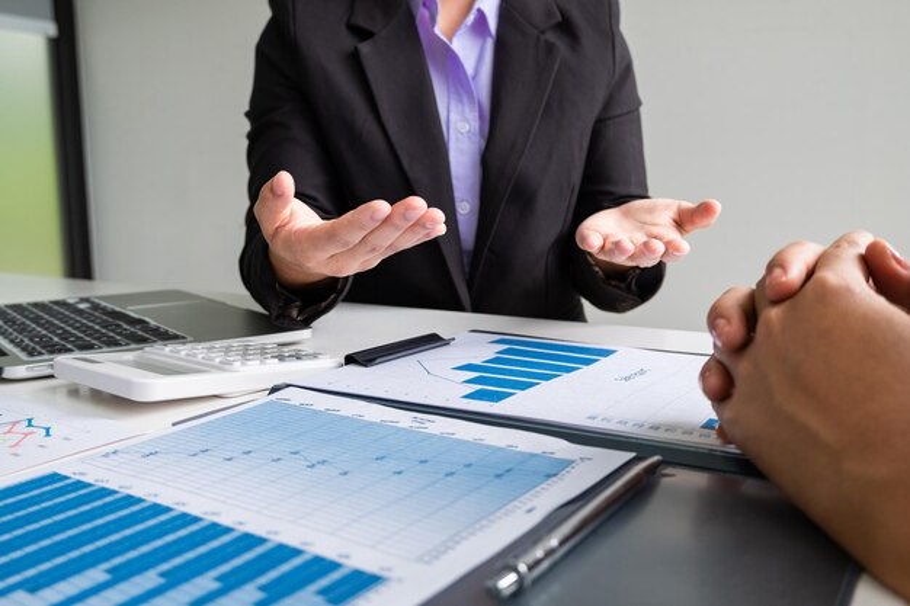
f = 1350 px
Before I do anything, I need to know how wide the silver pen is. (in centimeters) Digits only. 1.1
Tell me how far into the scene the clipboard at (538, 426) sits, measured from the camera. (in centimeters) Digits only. 74.3
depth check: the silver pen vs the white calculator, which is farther white calculator
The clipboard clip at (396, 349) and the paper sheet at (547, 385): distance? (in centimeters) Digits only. 13.8
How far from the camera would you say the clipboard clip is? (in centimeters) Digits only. 92.3
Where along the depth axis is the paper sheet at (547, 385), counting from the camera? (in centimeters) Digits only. 82.7
